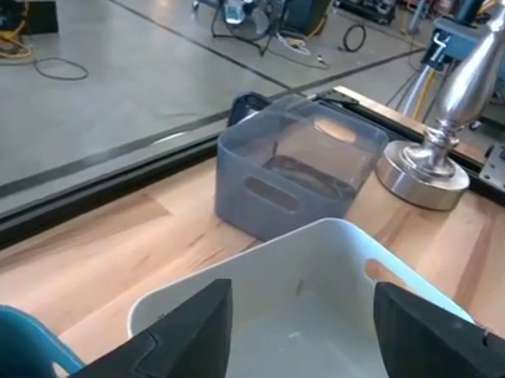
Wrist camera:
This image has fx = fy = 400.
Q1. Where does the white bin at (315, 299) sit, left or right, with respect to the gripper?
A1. Should be right.

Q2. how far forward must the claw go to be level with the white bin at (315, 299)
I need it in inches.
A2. The white bin at (315, 299) is 8.5 in ahead.

